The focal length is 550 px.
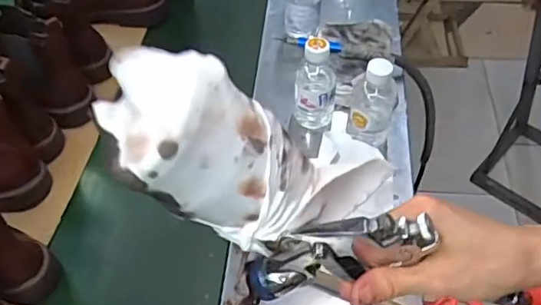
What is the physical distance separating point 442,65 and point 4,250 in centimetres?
180.6

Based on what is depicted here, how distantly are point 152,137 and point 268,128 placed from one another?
7.7 centimetres

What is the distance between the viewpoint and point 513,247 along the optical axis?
1.081ft

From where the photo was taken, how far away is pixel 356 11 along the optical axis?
3.394 ft

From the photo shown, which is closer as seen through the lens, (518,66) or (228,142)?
(228,142)

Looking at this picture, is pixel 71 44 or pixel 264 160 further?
pixel 71 44

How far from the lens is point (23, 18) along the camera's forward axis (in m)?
0.80

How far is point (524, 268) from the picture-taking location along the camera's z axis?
1.066 feet

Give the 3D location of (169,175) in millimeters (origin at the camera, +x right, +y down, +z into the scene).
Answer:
(-55, 12, 300)

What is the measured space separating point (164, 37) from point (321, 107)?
430mm

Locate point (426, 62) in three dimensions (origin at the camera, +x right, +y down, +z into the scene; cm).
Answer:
(59.3, -34.2, 209.5)

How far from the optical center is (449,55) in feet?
7.01

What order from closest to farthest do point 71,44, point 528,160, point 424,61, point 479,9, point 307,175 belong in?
point 307,175
point 71,44
point 528,160
point 424,61
point 479,9

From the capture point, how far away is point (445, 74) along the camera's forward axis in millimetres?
2102

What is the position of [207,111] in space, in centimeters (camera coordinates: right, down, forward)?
(-3.4, -2.2, 30.2)

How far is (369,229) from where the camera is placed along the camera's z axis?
0.32 meters

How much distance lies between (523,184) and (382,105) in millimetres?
1207

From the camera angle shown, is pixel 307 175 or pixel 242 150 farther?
pixel 307 175

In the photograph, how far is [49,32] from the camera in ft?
2.51

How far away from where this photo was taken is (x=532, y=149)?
71.11 inches

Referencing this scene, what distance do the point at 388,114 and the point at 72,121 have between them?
481 millimetres

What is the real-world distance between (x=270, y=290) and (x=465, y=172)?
203.3 cm

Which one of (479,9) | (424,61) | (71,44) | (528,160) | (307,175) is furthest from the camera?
(479,9)
